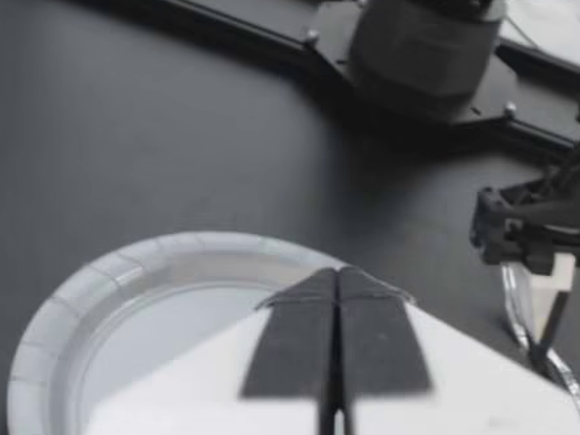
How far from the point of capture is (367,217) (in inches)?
24.11

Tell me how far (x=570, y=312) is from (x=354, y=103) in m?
0.260

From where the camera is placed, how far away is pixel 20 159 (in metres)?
0.568

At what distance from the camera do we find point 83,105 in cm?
62.9

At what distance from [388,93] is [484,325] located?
9.72 inches

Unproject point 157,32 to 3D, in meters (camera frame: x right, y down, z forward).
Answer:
(-0.114, -0.160, 0.738)

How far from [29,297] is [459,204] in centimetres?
33.4

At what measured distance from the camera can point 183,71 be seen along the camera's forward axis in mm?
701

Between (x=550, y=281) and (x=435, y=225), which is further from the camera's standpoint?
(x=435, y=225)

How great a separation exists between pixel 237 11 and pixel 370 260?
336 millimetres

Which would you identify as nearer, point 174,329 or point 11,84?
point 174,329

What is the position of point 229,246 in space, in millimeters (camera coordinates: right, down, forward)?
(-38, 18, 530)

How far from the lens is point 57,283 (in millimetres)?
492

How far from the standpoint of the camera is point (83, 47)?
690 millimetres

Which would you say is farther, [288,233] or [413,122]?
[413,122]

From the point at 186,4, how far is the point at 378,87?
0.188 meters

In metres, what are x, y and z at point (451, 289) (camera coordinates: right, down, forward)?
(0.112, 0.050, 0.574)

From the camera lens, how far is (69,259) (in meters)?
0.509

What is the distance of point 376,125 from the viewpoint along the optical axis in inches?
28.12

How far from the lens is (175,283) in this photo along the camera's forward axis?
50.6 centimetres

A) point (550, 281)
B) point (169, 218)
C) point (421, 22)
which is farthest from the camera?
point (421, 22)

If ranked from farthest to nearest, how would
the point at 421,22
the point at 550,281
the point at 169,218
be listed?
the point at 421,22
the point at 169,218
the point at 550,281

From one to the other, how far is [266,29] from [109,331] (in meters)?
0.387
